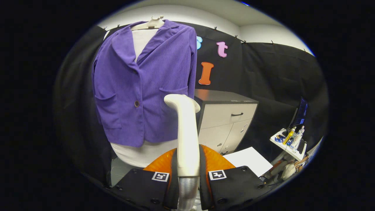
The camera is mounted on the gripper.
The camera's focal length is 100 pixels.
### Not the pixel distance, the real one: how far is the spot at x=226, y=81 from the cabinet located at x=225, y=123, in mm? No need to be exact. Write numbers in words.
Eight hundred thirty-nine millimetres

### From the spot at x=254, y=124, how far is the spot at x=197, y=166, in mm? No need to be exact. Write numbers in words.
One thousand five hundred twenty-six millimetres

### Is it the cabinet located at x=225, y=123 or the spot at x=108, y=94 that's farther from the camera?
The cabinet located at x=225, y=123

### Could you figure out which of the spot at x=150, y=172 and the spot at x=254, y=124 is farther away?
The spot at x=254, y=124

